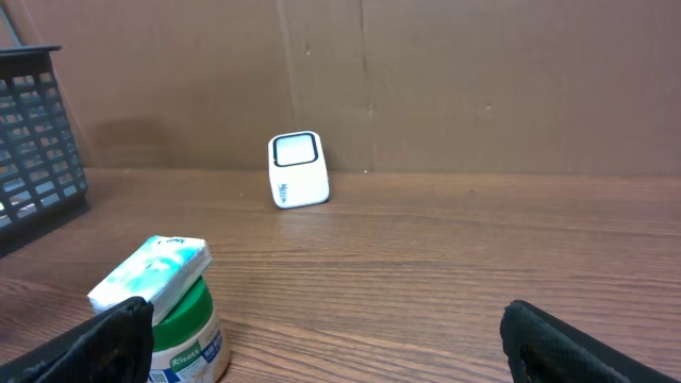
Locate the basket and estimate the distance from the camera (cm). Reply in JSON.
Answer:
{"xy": [37, 117], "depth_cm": 53.0}

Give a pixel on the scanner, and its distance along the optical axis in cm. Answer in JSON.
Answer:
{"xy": [298, 183], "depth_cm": 53.6}

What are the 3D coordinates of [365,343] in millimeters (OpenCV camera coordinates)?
(25, 135, 304)

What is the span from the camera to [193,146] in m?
0.77

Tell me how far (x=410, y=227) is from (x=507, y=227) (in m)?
0.12

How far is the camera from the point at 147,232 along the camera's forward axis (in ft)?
1.76

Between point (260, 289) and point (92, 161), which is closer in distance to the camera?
point (260, 289)

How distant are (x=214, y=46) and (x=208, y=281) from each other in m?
0.46

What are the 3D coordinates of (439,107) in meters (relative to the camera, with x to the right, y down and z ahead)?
(0.167, -0.134, 0.563)

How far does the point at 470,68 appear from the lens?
1.715 ft

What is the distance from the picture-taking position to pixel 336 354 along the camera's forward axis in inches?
11.71

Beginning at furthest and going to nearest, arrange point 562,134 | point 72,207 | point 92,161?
point 92,161 → point 72,207 → point 562,134

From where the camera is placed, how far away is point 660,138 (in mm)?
485

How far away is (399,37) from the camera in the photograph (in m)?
0.54

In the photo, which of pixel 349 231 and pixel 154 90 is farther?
pixel 154 90

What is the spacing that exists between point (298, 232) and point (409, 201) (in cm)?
17.5

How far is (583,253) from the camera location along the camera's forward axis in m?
0.38

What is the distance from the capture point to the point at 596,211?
1.462ft

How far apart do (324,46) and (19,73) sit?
1.495ft
